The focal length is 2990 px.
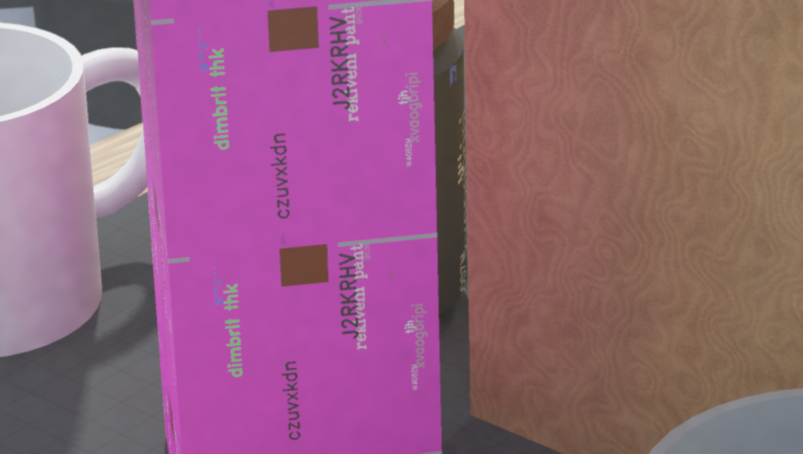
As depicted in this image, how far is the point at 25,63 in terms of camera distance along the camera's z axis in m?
0.892

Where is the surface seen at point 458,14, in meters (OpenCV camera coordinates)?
(0.021, -0.076, 1.071)

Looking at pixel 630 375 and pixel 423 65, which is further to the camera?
pixel 630 375

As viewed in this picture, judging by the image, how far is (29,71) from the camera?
893 mm

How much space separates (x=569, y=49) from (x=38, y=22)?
5.621ft

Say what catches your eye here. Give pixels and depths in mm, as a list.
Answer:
- mug (53, 184): 854 mm

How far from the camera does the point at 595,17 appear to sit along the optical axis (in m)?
0.746

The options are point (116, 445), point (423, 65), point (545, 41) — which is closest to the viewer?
point (423, 65)

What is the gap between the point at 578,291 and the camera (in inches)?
30.99

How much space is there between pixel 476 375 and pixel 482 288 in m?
0.029

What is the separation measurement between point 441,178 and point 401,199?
134 mm

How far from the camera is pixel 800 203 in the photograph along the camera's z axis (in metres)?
0.726

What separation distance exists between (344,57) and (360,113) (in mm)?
15

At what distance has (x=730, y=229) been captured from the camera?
74.4 cm

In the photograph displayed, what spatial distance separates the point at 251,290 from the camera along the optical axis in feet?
2.374

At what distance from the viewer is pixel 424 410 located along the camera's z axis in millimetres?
747

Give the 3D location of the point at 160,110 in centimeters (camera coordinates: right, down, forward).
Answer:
(-5.6, -2.7, 69.7)

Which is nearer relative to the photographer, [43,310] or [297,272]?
[297,272]
